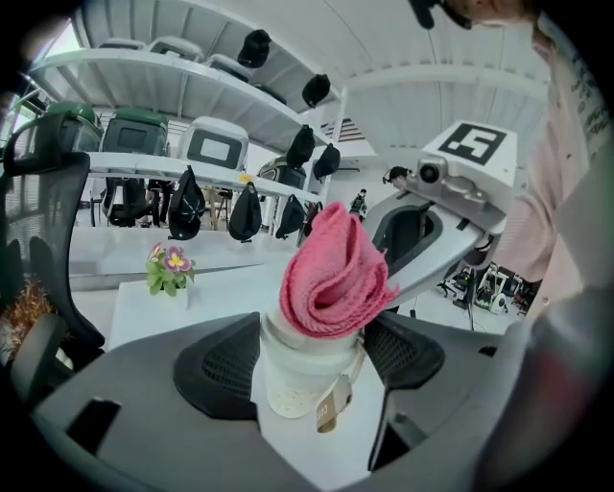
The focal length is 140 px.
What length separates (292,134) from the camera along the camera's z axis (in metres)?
0.842

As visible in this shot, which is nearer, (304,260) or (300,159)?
(304,260)

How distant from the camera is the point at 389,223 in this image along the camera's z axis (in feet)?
0.398

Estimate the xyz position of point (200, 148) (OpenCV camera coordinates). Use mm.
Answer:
(-464, -403, 466)

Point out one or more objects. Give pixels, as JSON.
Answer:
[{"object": "white drink container", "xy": [296, 382]}]

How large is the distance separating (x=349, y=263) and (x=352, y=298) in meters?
0.017

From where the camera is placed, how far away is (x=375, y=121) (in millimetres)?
2046

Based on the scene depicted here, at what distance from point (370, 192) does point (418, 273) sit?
4578mm

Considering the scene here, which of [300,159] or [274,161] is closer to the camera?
[300,159]

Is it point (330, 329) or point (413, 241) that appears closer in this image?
point (330, 329)

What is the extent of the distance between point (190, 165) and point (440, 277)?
26.53 inches

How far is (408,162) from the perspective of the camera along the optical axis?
306.0cm

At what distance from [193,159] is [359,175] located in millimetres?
4587

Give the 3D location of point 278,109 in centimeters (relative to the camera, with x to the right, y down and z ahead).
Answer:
(-15.8, -67.5, 56.9)

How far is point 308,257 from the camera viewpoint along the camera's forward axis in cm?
7.4

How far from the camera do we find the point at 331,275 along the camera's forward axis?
69 millimetres

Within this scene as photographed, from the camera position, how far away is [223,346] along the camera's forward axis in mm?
52

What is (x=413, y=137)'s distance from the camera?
2141mm
